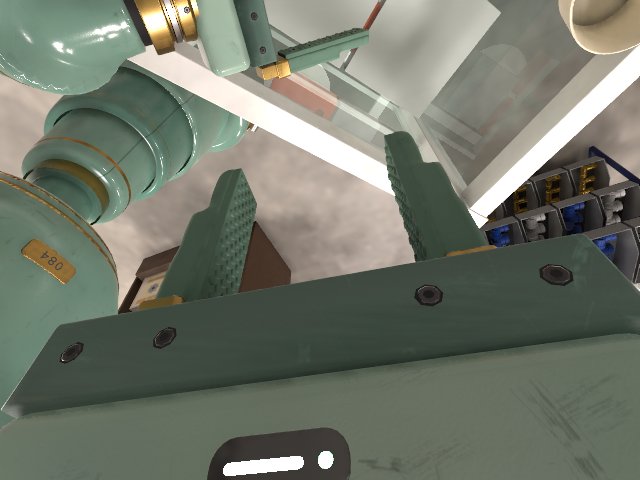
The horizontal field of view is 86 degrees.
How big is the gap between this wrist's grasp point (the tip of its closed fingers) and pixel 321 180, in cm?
141.5

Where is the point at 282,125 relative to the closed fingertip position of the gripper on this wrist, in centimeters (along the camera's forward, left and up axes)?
(29.3, 4.7, 11.8)

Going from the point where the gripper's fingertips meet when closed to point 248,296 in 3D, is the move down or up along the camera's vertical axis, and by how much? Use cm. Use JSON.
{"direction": "down", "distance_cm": 4.1}

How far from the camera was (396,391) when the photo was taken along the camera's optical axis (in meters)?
0.048

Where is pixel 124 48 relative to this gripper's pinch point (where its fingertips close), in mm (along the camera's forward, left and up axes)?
(65, 121, 90)

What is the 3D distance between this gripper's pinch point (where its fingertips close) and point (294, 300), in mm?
94

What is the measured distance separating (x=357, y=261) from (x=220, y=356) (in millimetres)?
1835

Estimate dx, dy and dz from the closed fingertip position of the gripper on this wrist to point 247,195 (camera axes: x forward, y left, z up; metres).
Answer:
(-0.004, 0.029, -0.011)

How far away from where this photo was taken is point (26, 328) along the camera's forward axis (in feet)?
1.202

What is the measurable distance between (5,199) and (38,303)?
0.122m

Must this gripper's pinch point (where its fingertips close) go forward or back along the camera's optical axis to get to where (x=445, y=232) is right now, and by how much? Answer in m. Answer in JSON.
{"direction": "back", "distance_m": 0.062}

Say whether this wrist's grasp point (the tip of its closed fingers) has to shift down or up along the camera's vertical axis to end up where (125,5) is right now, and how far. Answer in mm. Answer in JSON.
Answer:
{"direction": "up", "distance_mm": 106}

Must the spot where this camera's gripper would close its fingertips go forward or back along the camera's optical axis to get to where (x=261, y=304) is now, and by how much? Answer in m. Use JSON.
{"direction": "back", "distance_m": 0.083}

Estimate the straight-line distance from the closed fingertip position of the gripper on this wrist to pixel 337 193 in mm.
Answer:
1455

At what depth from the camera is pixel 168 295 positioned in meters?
0.095

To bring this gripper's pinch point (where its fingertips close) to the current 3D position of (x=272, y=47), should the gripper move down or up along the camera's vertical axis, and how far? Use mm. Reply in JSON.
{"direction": "up", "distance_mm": 108}

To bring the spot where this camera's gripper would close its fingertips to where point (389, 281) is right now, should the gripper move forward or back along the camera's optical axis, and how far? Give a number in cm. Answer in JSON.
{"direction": "back", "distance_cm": 8.6}

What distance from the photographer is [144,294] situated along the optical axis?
1.660 m

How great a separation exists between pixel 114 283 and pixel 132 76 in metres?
0.491

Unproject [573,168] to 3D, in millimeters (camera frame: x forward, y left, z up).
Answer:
(1372, -1014, 286)
